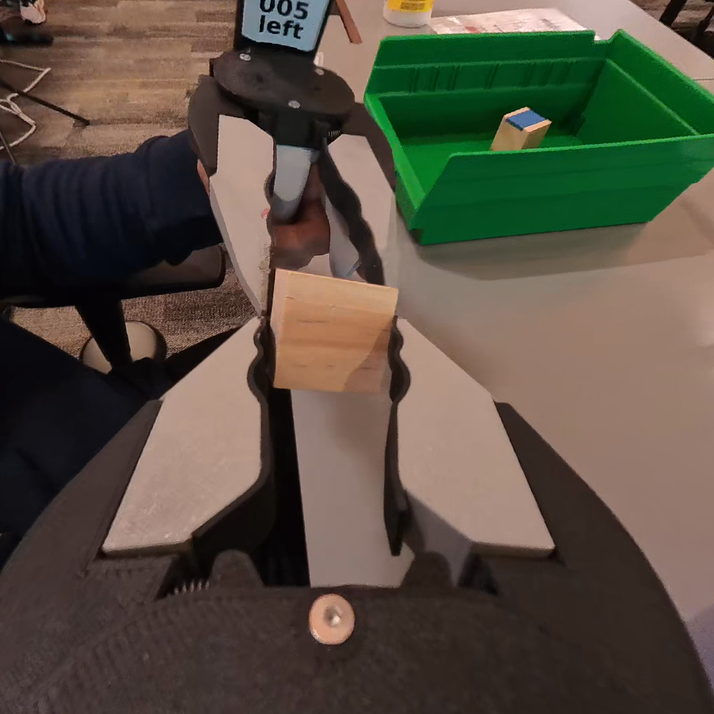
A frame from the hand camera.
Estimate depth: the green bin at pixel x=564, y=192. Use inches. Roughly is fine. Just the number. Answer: 14
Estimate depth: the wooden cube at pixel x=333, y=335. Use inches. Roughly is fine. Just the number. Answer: 5
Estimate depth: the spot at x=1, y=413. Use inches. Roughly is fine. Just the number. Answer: 10
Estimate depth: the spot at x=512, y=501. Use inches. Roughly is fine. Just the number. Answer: 3
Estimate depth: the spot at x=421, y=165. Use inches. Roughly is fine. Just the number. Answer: 18
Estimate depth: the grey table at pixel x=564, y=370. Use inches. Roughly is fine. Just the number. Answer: 13
